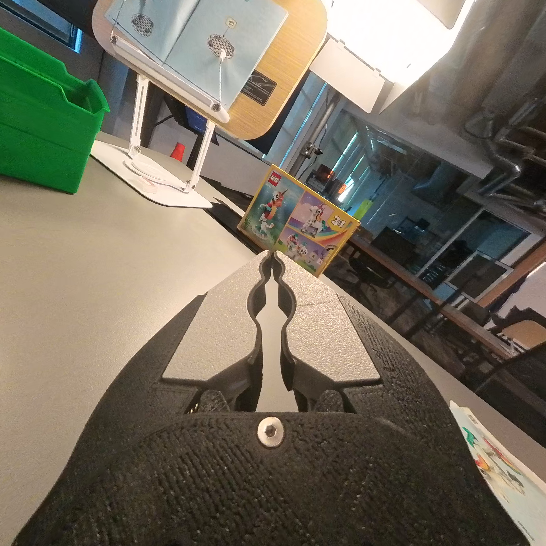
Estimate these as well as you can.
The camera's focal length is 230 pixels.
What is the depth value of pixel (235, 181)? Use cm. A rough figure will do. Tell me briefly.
419 cm or so.
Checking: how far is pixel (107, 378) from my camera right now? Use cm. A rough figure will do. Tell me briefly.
The camera is 13 cm from pixel (107, 378).
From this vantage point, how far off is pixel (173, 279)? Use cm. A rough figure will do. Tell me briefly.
That's 24 cm.
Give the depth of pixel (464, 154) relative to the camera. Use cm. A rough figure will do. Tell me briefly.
383 cm from the camera.
